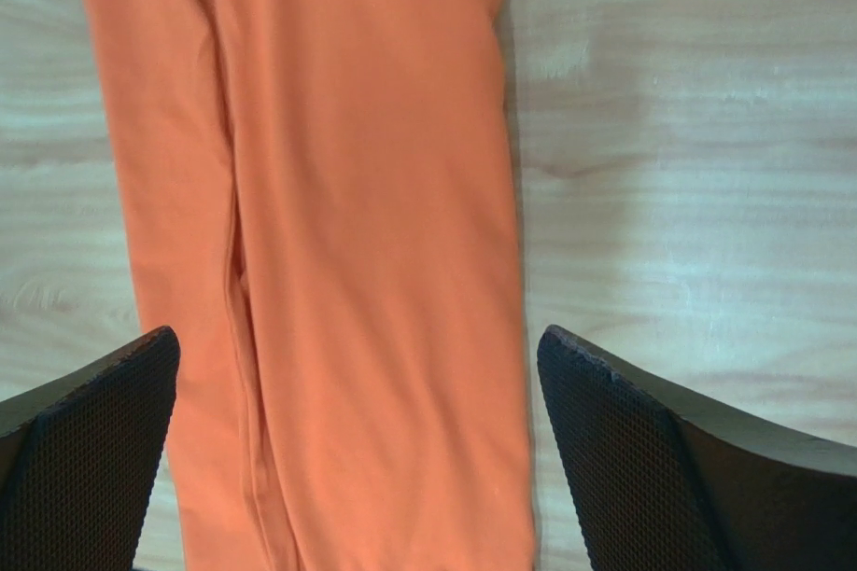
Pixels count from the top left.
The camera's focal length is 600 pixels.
Operator: In the left-right direction, how far is the fabric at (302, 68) from the fingers (cm)? Answer in JSON. Positive means right.
Robot: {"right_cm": -2.8}
Operator: How far ahead along the tool axis is the fabric from the TCP (cm)? Answer in JSON.
Robot: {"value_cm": 16.0}
